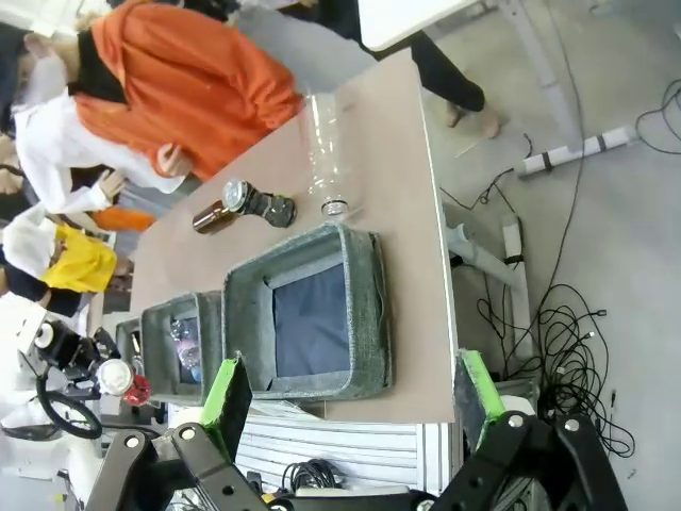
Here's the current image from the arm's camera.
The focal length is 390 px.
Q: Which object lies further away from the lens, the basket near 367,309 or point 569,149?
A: Farther: point 569,149
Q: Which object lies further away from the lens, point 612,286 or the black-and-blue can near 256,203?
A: Farther: point 612,286
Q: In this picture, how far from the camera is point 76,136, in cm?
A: Close to 101.3cm.
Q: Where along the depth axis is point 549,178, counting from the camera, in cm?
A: 126.3cm or so.
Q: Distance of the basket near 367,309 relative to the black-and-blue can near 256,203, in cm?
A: Roughly 29.1cm in a straight line.
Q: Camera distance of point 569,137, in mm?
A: I'd estimate 1090mm.
